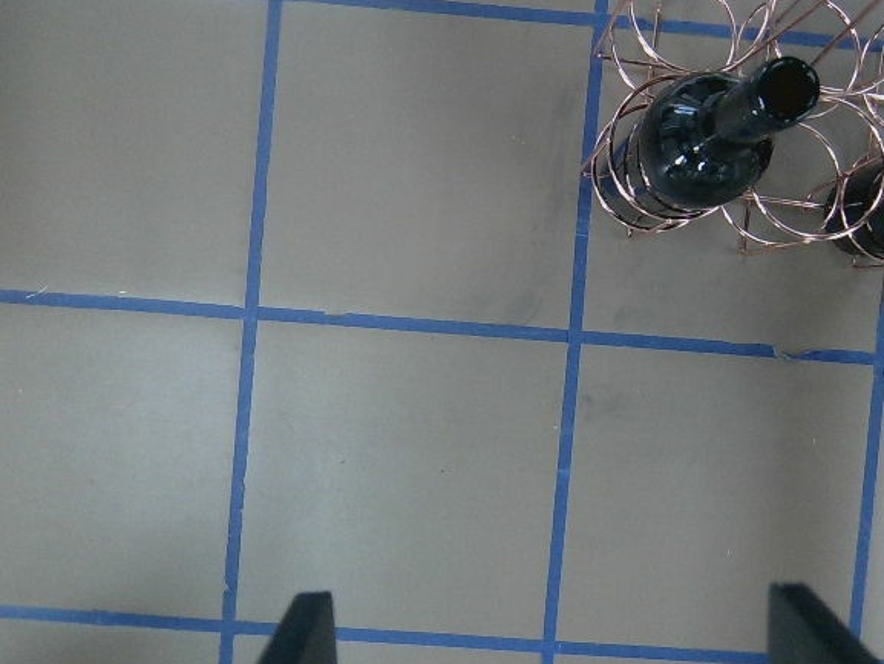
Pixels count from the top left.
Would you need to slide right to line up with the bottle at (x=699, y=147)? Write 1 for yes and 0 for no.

1

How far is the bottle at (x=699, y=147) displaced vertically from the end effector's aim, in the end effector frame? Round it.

5 inches up.

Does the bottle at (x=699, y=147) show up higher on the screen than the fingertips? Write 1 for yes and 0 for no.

1.

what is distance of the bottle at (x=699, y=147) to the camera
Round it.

14 inches.

